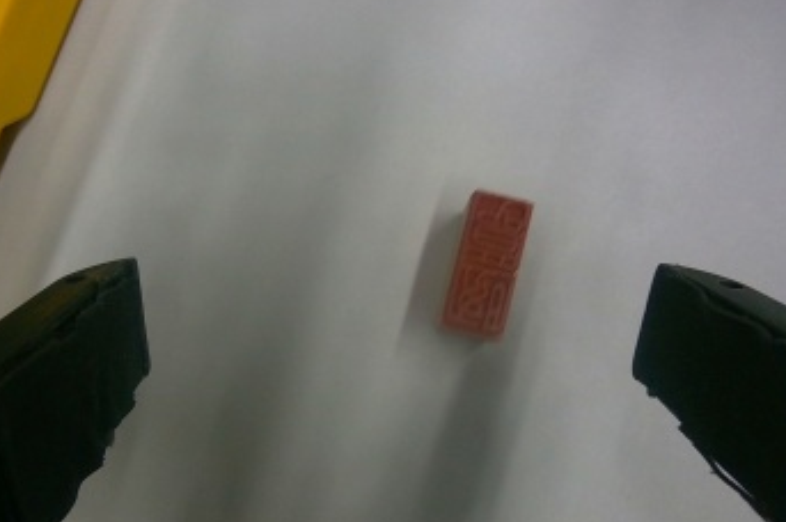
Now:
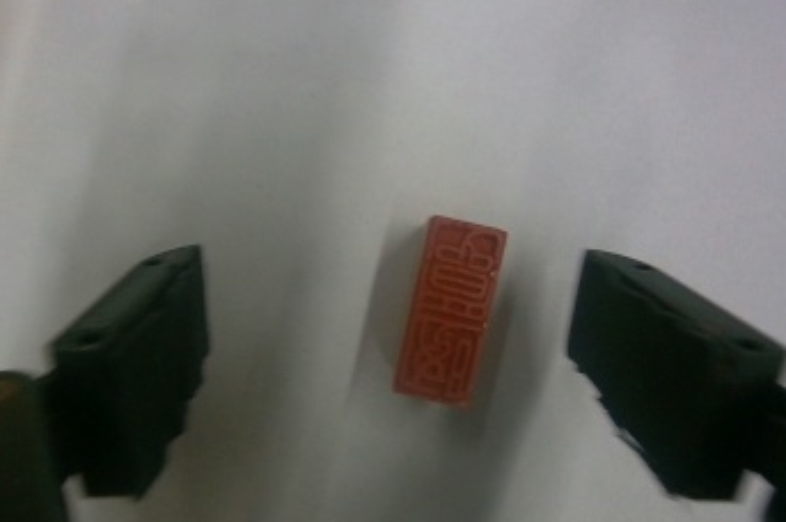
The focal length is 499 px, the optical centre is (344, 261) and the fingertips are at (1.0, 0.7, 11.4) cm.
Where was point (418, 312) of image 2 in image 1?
[462, 262]
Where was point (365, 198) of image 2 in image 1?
[419, 178]
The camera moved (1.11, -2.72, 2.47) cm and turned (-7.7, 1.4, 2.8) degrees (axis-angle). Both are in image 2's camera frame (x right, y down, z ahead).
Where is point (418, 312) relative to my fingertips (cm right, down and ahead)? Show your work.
Match in image 1: (462, 262)
Lens distortion: small
With the camera's turn undone = (462, 262) rotated by (7.7, -1.4, -2.8) degrees = (449, 189)
Shift in y = 189 − 312 = -123 px
Pixels from centre = 189 − 261 = -72 px
Depth = (focal length × move down − pixels from centre × move ahead) ÷ shift = (499 × (-2.72) − (-72) × 2.47) ÷ (-123) = (-1357.28 − (-177.84)) ÷ (-123) = -1179.44 ÷ (-123) = 9.6 cm
Right of the camera = (x − centre x) × depth ÷ focal length = (418 − 344) × 9.6 ÷ 499 = 1.4 cm
Down from the camera = (y − centre y) × depth ÷ focal length = (312 − 261) × 9.6 ÷ 499 = 1.0 cm
Offset = (right, down, depth) − fingertips = (1.4, 1.0, 9.6) − (1.0, 0.7, 11.4) = (0.4, 0.3, -1.8) cm
If I closed now, would that point be between the fingertips? yes
